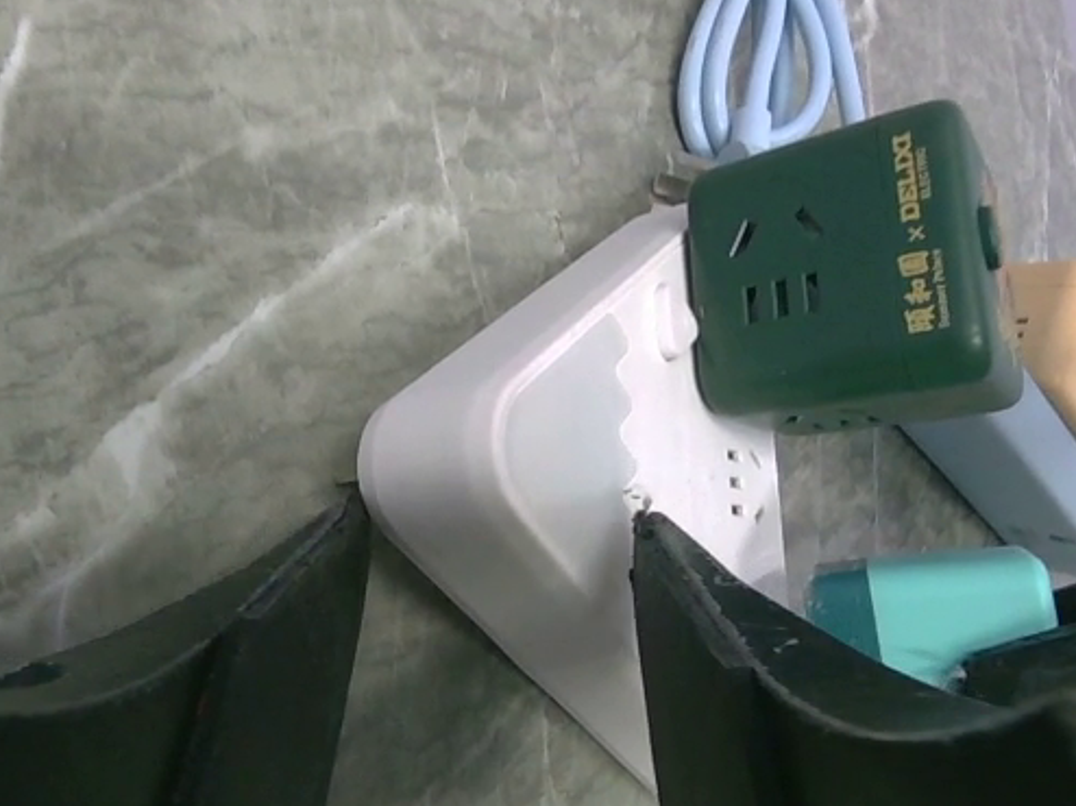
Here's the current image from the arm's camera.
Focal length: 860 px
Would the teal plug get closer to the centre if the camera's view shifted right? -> yes
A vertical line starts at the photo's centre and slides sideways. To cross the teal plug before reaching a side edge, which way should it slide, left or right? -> right
